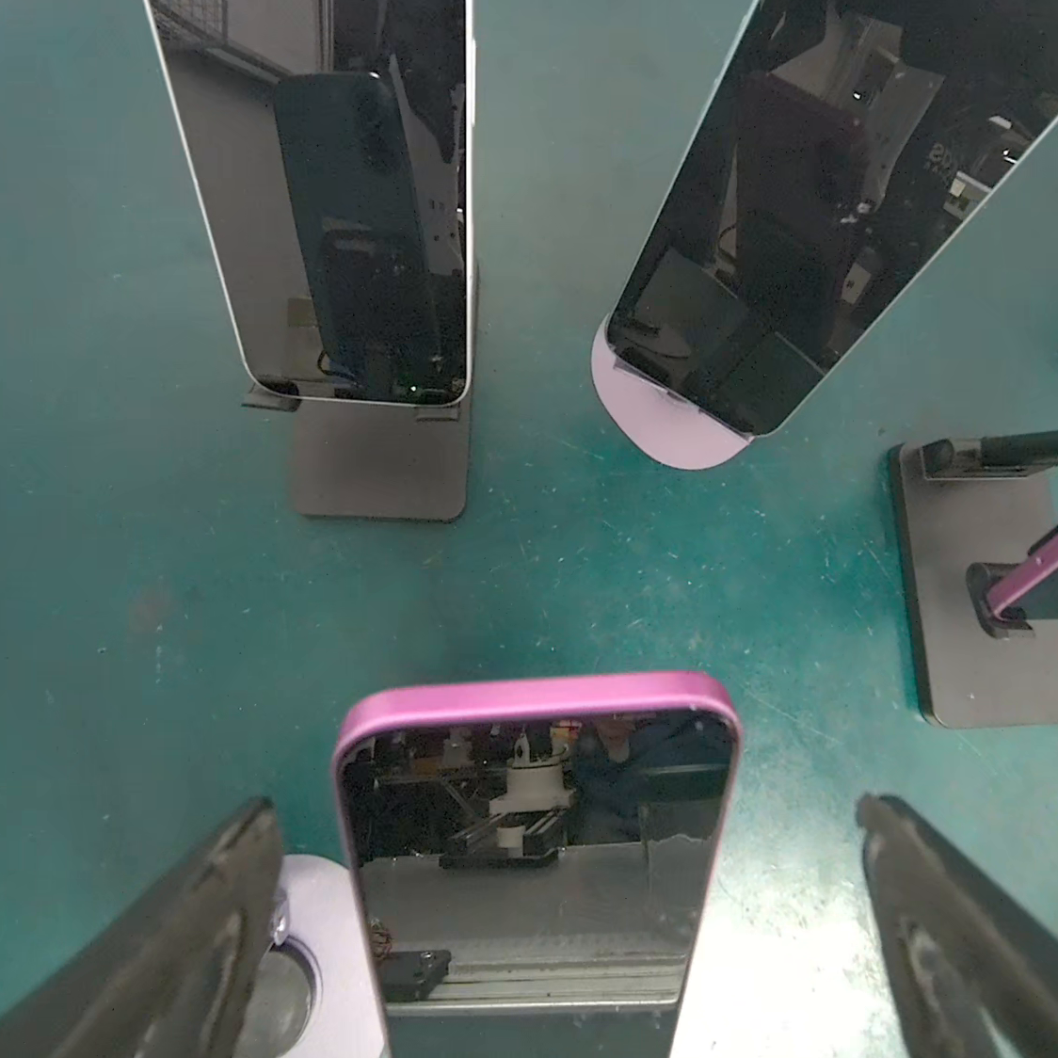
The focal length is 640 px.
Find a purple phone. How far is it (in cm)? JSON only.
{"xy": [532, 801], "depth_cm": 11.3}
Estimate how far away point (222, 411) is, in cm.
26.3
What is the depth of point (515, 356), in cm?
28.1
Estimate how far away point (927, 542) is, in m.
0.274
